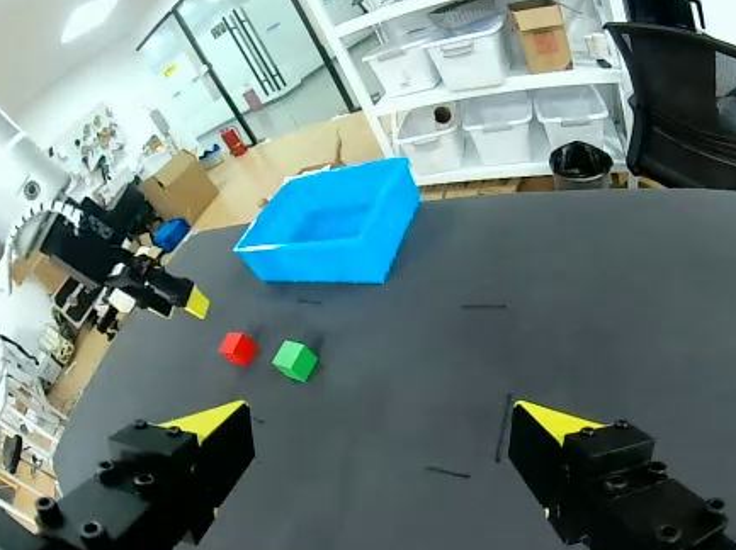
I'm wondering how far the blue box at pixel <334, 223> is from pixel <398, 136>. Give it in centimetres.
119.9 centimetres
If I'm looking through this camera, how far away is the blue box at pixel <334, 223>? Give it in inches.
21.9 inches
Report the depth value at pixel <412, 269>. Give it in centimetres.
41.3 centimetres
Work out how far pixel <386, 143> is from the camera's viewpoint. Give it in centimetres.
162.1 centimetres
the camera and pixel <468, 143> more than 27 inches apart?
Yes
